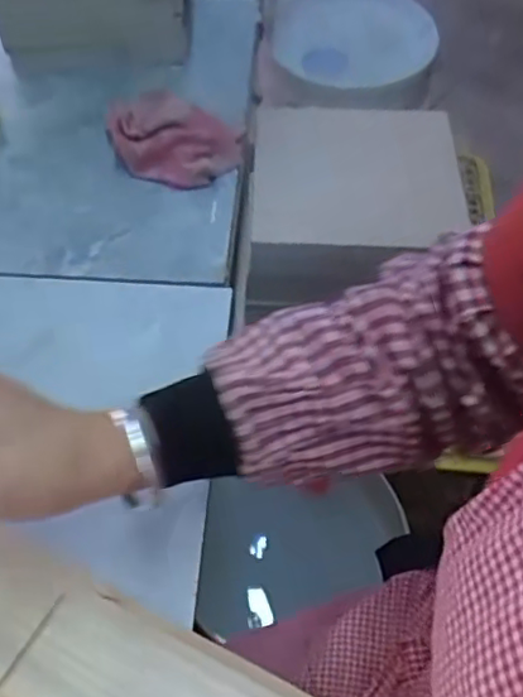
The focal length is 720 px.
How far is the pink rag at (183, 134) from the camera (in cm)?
60.3
